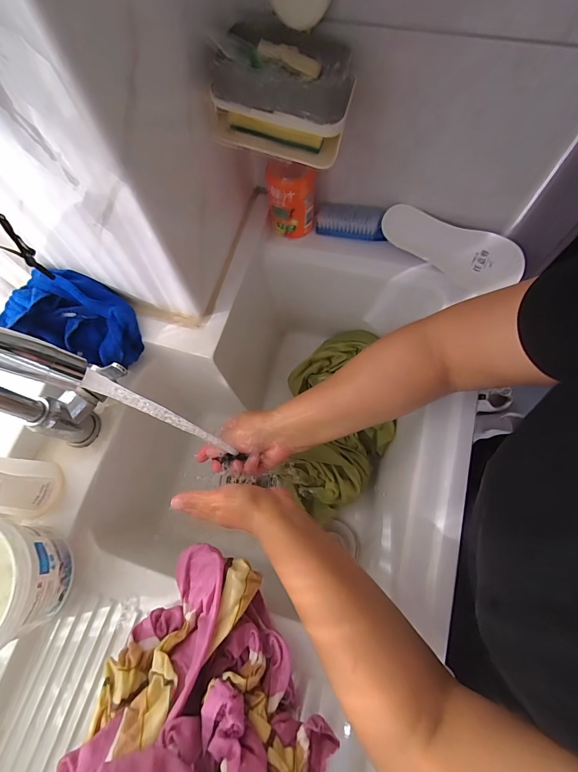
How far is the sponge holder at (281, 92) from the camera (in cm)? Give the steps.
Edge pixels: (210, 61), (351, 100)
Real size ≈ 14.5 cm
Apparent size = √((351 - 210)² + (100 - 61)²) = 146 px
Focal length ≈ 360 px
Depth = focal length × real size / apparent size = 360 × 14.5 / 146 = 35.8 cm
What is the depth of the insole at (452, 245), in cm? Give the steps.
Edge pixels: (381, 229), (523, 275)
Real size ≈ 20.2 cm
Apparent size = √((523 - 381)² + (275 - 229)²) = 149 px
Depth = focal length × real size / apparent size = 360 × 20.2 / 149 = 48.8 cm
